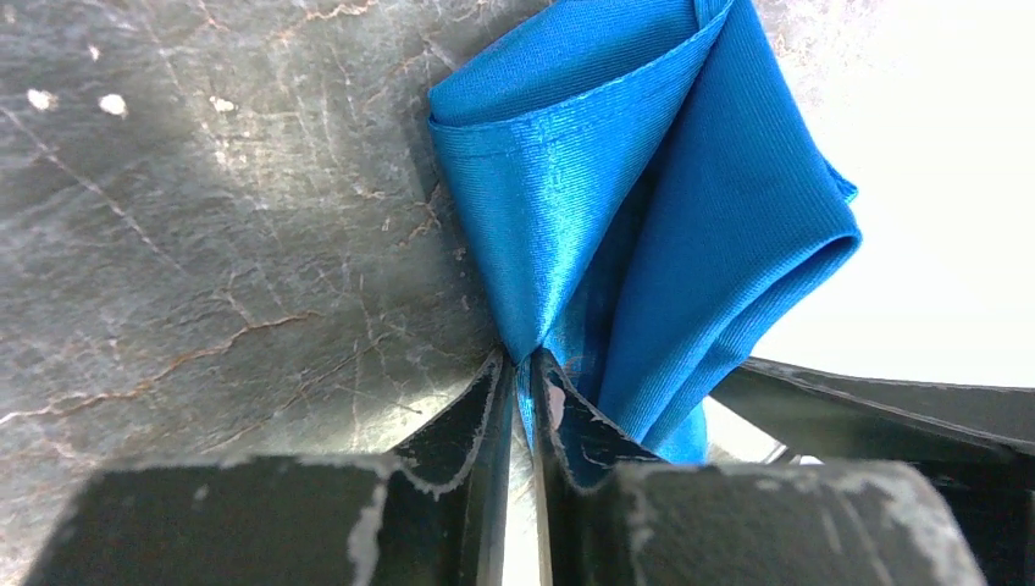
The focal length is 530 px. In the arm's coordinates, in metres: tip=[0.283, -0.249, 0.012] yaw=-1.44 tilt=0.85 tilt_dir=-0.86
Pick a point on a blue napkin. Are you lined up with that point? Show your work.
Blue napkin: at (652, 195)
Going straight down, the gripper lands at: (506, 353)
Error right in the picture ≈ 0.032 m
Error up in the picture ≈ 0.044 m
Picture right, in the arm's axes = (cos(yaw), sin(yaw)) = (cos(-1.44), sin(-1.44)) = (0.130, -0.991)
Picture up, in the arm's axes = (-sin(yaw), cos(yaw)) = (0.991, 0.130)
Move = error right × picture right + error up × picture up = 0.032 × (0.130, -0.991) + 0.044 × (0.991, 0.130) = (0.048, -0.026) m
Target = tip + move = (0.283, -0.249) + (0.048, -0.026) = (0.331, -0.275) m
Distance to move = √(0.048² + (-0.026)²) = 0.055 m
Lined up (within 0.02 m)? 0.055 ≥ 0.02, so no
